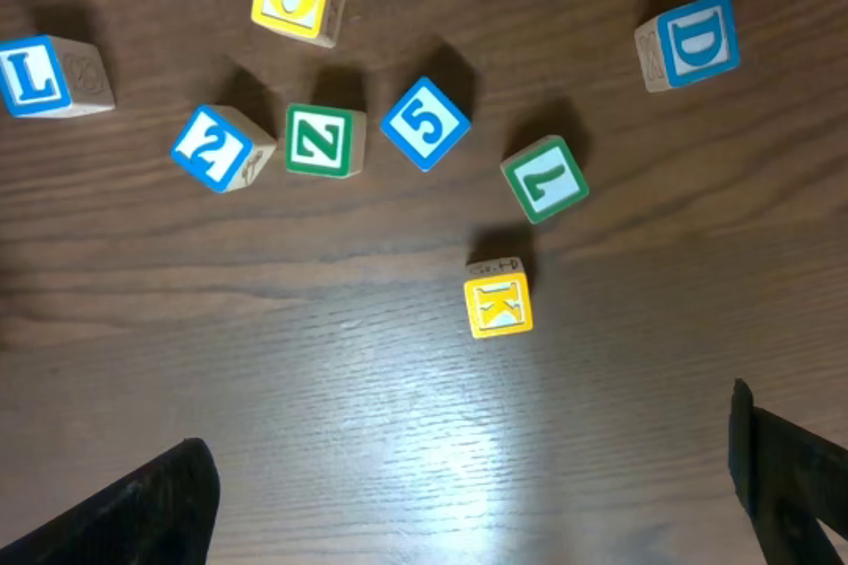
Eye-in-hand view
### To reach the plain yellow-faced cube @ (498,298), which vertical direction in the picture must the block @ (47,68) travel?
Down

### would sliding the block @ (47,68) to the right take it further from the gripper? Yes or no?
No

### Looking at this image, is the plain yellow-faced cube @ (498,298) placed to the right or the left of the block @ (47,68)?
Right

